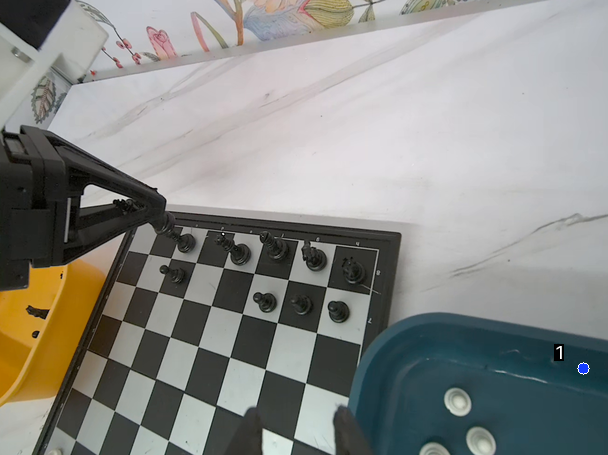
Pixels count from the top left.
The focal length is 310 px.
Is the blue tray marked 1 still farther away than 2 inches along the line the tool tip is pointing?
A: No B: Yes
B
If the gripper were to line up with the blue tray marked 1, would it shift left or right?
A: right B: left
A
